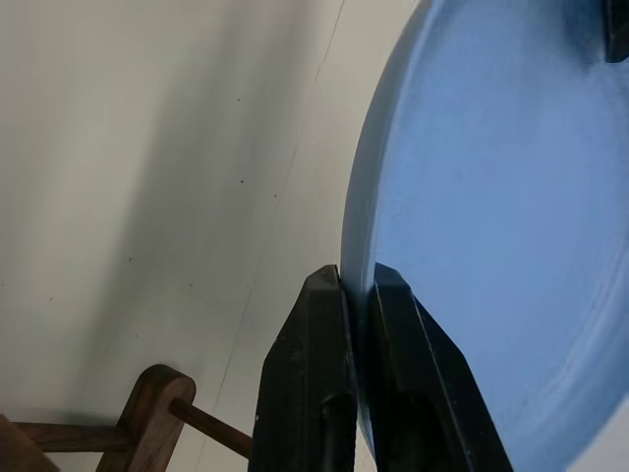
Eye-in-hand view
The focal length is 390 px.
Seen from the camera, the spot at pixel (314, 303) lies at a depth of 3 inches.
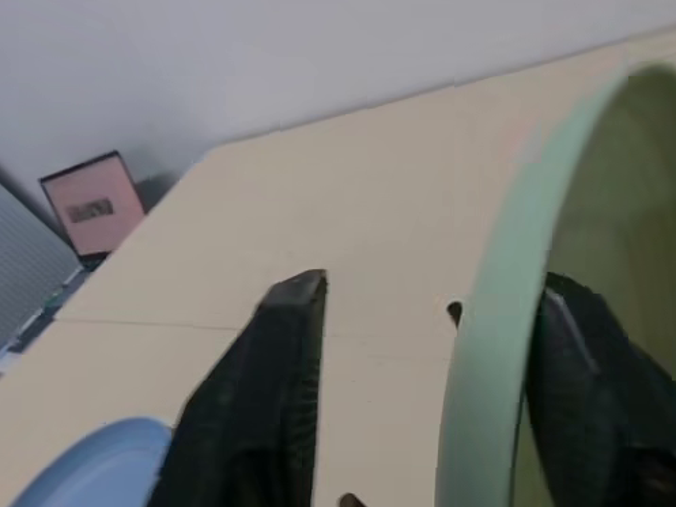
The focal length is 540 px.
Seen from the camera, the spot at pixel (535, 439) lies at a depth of 3 inches.
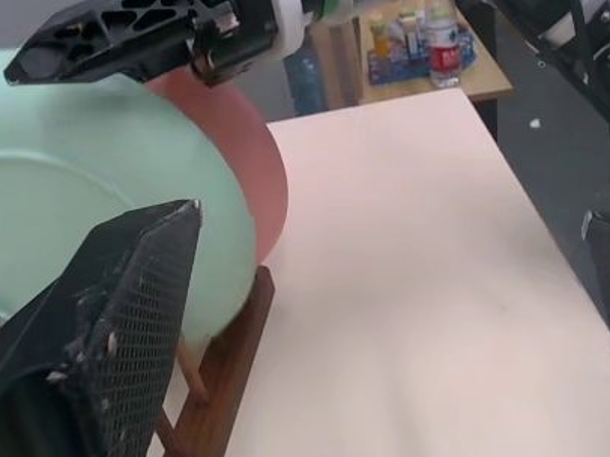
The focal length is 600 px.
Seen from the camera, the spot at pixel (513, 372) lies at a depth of 12 inches.
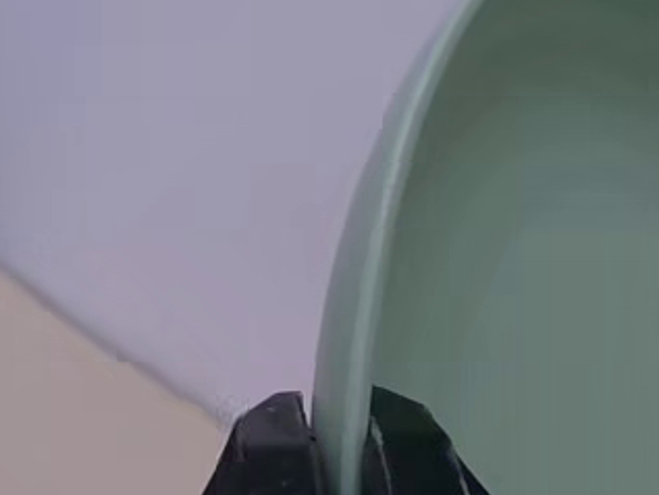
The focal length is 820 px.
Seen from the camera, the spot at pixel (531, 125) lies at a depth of 5 inches.
